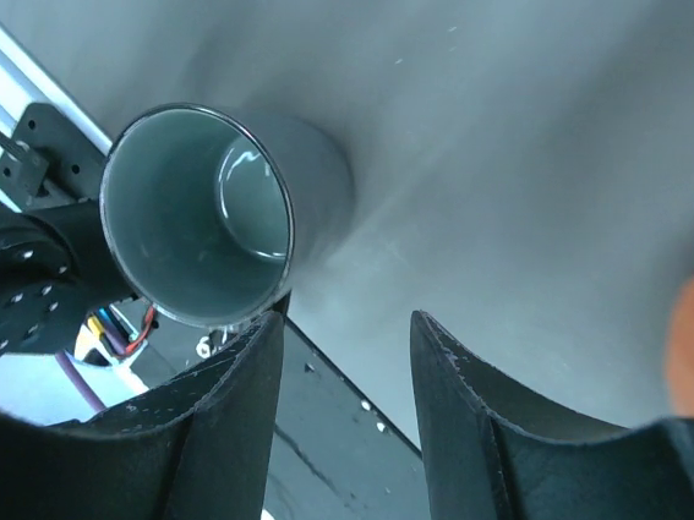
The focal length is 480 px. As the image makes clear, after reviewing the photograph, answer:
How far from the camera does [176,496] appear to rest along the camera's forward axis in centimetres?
5.9

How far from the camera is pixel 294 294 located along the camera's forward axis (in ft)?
0.929

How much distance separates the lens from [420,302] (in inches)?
10.26

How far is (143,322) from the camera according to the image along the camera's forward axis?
0.315m

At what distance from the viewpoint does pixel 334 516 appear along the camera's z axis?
0.310m

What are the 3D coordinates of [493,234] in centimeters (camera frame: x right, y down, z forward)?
(7.4, -1.3, 23.9)

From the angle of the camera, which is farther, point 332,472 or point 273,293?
point 332,472

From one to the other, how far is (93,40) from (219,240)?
143 millimetres

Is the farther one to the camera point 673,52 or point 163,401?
point 673,52

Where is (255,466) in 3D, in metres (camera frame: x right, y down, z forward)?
(-0.020, 0.045, 0.104)

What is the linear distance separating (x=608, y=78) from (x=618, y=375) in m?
0.143

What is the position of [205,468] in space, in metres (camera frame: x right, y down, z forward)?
(-0.020, 0.030, 0.069)

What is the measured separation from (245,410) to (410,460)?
8.72 inches

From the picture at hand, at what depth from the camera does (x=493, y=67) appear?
0.220 meters

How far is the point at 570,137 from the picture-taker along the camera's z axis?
21.7 centimetres

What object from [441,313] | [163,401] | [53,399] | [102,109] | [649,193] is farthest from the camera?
[53,399]

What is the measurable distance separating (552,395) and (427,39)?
0.192 m

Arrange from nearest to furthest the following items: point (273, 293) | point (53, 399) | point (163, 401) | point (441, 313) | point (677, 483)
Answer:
point (677, 483) < point (163, 401) < point (273, 293) < point (441, 313) < point (53, 399)

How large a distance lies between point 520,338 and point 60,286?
0.731ft

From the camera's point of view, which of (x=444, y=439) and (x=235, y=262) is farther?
(x=235, y=262)

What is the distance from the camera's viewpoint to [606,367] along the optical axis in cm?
23.9

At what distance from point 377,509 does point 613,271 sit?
0.201m

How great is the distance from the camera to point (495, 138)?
0.228m
